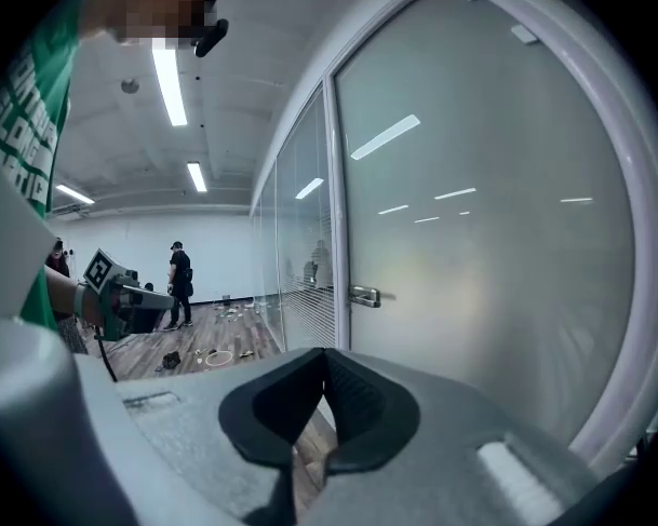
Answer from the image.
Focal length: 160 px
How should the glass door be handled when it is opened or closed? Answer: Gently, using its handle.
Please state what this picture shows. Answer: The picture shows a gripper in front of a frosted glass door, with people standing in a room that has objects scattered on its floor.
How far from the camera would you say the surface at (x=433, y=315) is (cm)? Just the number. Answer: 39.7
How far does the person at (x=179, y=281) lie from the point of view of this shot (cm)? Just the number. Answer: 243.7
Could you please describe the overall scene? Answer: The scene is an indoor room with pale walls, a wood-patterned floor and bright strip lights on the ceiling. A frosted glass partition with a door runs along the right side, while a person in dark clothing and a cap stands farther back near various scattered items. In the foreground are the dark jaws of a gripper, and someone in green clothing is partly visible on the left.
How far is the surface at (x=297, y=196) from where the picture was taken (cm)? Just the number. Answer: 113.5
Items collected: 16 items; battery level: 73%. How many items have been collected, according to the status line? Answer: 16 items.
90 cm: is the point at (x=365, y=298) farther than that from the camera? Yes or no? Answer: no
